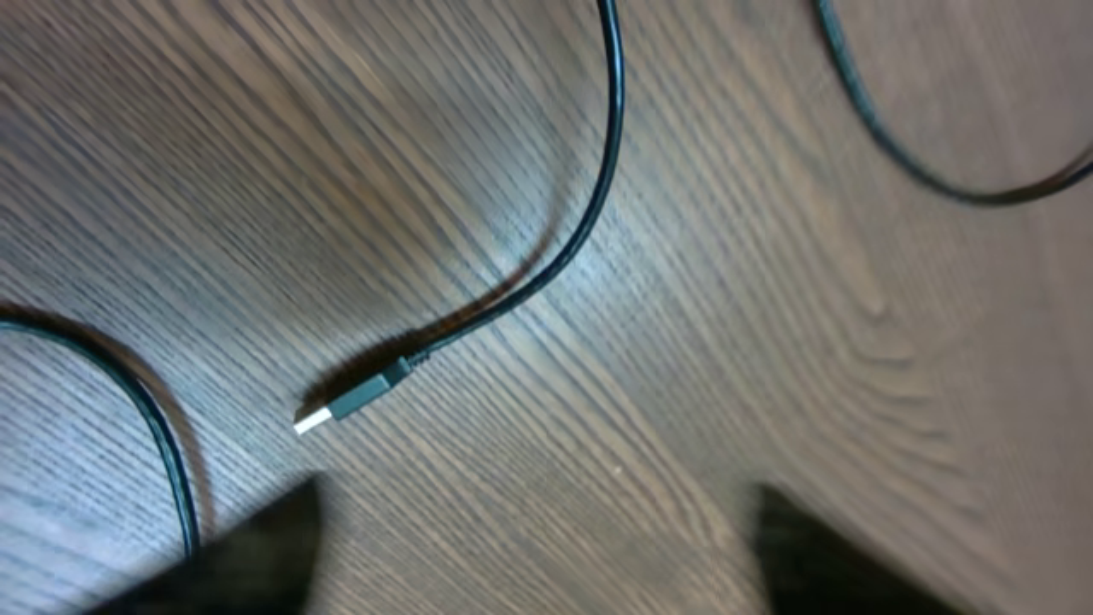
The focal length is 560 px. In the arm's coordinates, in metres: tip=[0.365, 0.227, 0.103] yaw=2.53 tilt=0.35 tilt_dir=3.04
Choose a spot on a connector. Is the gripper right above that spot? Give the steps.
Connector: at (381, 381)
Going straight down, the gripper lands at: (453, 321)
Error right in the image: about -0.025 m
Error up in the image: about -0.015 m
Image right, in the arm's axes = (cos(yaw), sin(yaw)) = (cos(2.53), sin(2.53)) = (-0.819, 0.574)
Image up, in the arm's axes = (-sin(yaw), cos(yaw)) = (-0.574, -0.819)
Move = error right * image right + error up * image up = -0.025 * (-0.819, 0.574) + (-0.015) * (-0.574, -0.819) = (0.029, -0.002) m
New position = tip + move = (0.365, 0.227) + (0.029, -0.002) = (0.394, 0.225) m
Length of the move = sqrt(0.029^2 + (-0.002)^2) = 0.029 m
Lined up (within 0.02 m)? 0.029 >= 0.02, so no
